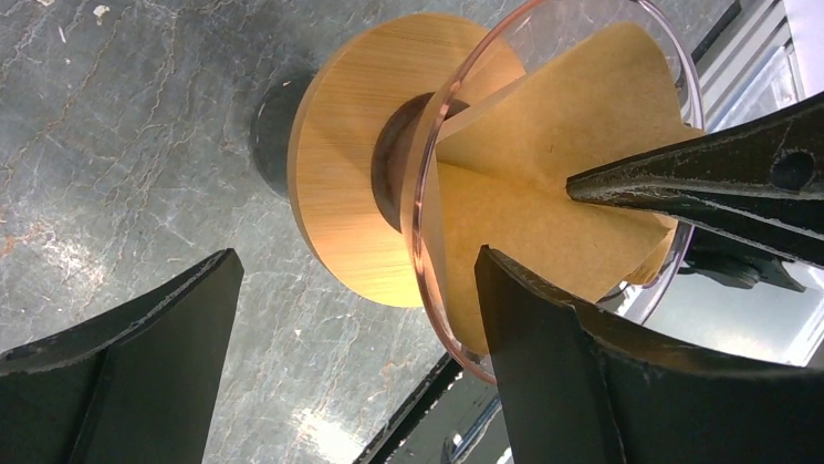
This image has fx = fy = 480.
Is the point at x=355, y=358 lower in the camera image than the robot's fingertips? yes
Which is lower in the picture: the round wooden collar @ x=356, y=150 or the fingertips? the fingertips
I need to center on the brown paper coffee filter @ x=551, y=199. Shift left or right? right
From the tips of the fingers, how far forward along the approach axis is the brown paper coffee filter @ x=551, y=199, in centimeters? 2.5
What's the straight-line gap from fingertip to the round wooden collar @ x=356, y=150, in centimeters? 4.7
